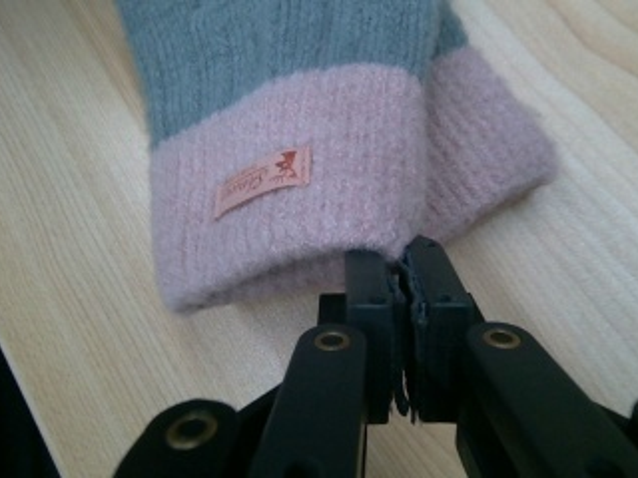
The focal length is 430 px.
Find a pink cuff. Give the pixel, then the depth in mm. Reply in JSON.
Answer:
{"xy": [310, 200], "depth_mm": 102}

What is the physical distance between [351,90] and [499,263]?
7.0 cm

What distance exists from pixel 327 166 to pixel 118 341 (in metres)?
0.10

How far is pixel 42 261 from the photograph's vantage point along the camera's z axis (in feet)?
0.54

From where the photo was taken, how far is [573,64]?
0.14 metres

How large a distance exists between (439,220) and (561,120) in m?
0.05

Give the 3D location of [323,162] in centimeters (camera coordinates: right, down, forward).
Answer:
(0.2, -2.1, 12.1)

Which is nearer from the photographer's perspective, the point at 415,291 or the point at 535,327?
the point at 415,291

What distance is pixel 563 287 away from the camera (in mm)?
129

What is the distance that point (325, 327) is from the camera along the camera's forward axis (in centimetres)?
7.4

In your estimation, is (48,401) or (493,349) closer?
(493,349)

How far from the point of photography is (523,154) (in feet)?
0.43

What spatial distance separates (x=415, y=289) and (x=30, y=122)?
16.8 centimetres

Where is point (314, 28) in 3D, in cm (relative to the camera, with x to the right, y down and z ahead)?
(-0.1, -6.6, 13.5)

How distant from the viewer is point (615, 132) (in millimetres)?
134

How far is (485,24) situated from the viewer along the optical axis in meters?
0.15

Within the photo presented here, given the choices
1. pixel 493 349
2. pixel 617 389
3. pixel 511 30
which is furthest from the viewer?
pixel 511 30

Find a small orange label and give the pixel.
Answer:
[262,182]

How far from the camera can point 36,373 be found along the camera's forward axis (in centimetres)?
15.6
